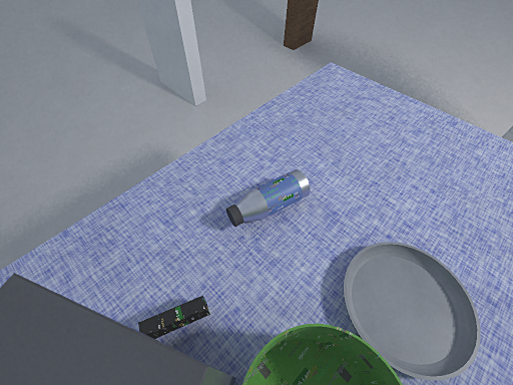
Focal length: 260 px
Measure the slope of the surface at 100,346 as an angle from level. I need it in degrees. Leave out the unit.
0
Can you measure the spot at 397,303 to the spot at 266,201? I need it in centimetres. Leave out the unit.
21
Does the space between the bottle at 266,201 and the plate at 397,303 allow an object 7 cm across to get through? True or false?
True
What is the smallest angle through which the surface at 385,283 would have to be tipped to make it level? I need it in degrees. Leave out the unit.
0
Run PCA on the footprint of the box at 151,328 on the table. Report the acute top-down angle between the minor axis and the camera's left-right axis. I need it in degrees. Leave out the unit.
65
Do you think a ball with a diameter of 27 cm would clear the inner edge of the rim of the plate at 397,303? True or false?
False
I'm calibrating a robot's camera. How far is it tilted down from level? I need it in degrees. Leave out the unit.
54
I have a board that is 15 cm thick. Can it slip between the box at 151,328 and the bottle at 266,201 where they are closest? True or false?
False
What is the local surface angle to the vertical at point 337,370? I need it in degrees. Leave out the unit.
90
